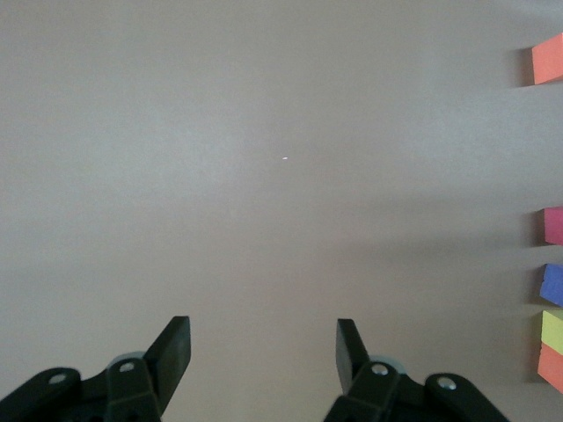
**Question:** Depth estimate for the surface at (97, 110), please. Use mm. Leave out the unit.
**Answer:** 591

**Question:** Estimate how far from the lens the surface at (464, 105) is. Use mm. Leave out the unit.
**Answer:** 570

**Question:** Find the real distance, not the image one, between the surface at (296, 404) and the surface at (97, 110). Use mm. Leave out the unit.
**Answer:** 648

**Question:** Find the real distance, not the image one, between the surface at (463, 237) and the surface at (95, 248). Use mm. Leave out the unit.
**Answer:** 661

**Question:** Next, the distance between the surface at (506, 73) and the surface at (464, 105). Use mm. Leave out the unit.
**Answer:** 84

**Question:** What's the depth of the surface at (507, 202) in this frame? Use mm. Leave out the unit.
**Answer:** 587

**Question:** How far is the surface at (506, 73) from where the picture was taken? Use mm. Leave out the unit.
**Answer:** 562

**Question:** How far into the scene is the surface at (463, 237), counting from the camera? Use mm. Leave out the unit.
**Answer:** 596

